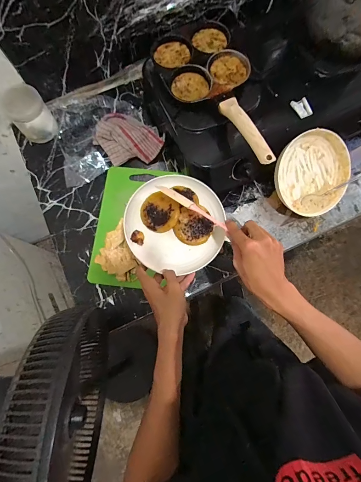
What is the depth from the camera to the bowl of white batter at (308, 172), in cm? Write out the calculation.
Opposite edges: (312, 129), (312, 217)
Physical span across the view ≈ 20.5 cm
Apparent span = 217 − 129 = 88 px
Focal length ≈ 270 px
Depth = focal length × physical span ÷ apparent span = 270 × 20.5 ÷ 88 = 62.9 cm
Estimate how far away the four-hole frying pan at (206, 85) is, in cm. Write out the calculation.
Opposite edges: (201, 27), (270, 164)
Physical span across the view ≈ 30.8 cm
Apparent span = √((270 − 201)² + (164 − 27)²) = 153 px
Depth = focal length × physical span ÷ apparent span = 270 × 30.8 ÷ 153 = 54.4 cm
